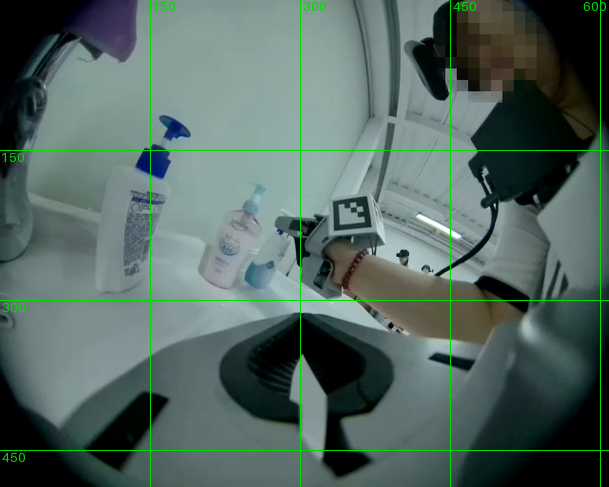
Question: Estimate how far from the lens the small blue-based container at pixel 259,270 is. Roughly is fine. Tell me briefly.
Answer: Looks like 28 centimetres.

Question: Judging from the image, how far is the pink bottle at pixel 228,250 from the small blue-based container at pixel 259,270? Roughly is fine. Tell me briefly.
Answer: It comes to 8 centimetres.

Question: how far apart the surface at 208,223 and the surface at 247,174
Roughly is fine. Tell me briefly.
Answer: About 22 centimetres apart.

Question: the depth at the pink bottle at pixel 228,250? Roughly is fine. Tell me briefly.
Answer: Around 22 centimetres.

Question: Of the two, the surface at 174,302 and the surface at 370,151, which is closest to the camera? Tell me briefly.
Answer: It's the surface at 174,302.

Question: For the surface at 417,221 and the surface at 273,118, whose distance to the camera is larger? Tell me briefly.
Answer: That's the surface at 417,221.

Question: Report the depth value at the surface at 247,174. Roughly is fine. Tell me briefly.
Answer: The camera is 48 centimetres from the surface at 247,174.

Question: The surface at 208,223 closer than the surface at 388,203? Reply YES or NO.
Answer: YES

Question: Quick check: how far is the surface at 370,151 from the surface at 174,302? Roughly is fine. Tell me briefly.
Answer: Around 167 centimetres, point to point.

